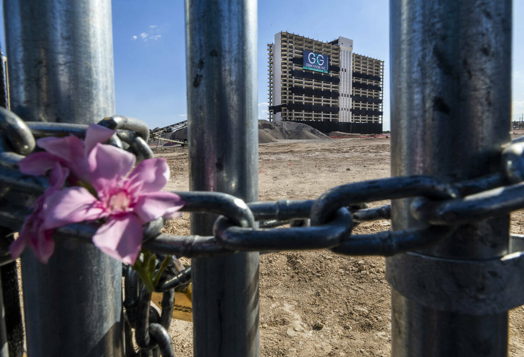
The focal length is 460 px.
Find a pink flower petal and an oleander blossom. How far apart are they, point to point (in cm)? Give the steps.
Pink flower petal: pixel (71, 207), depth: about 16.8 cm
Oleander blossom: pixel (94, 194), depth: about 17.0 cm
Offset across the image: about 0.9 cm
Depth offset = 17.0 - 16.8 = 0.2 cm
Straight-line distance = sqrt(offset across the image^2 + depth offset^2) = sqrt(0.9^2 + 0.2^2) = 0.9 cm
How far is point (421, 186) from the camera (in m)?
0.171
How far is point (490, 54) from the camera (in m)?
0.172
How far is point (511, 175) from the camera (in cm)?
17.1
